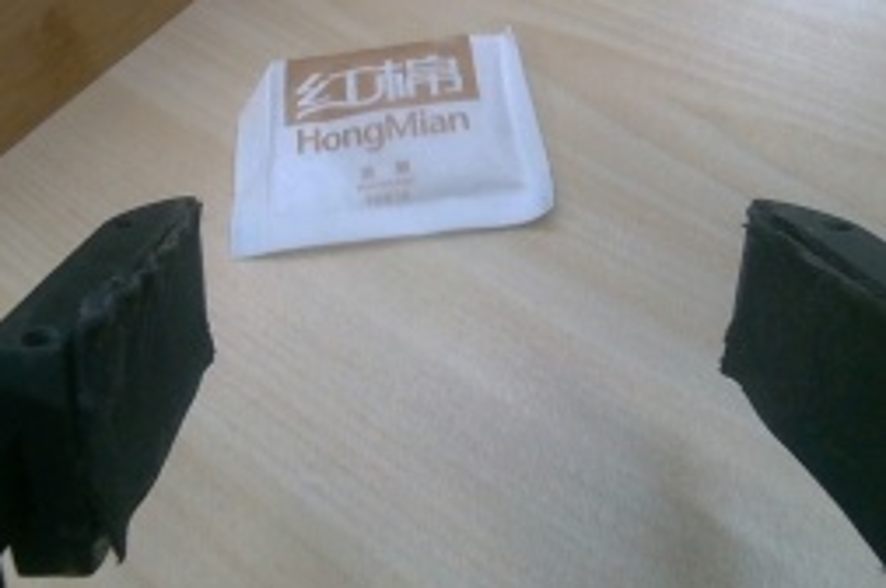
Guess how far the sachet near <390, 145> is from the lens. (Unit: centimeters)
16.4 cm
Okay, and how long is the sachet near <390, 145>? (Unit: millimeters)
68 mm
